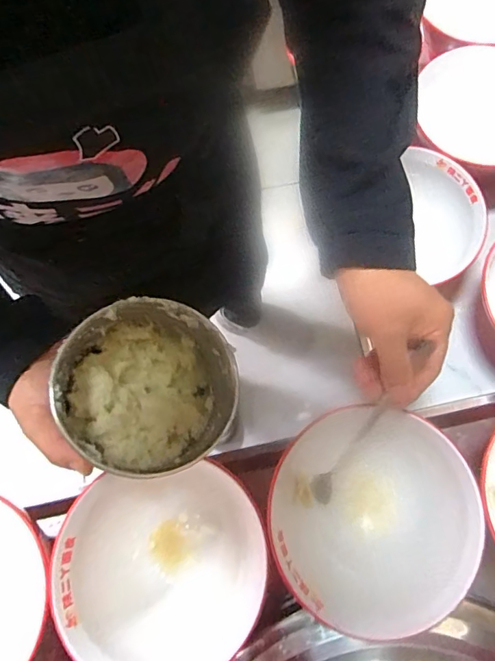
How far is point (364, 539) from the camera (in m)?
0.379
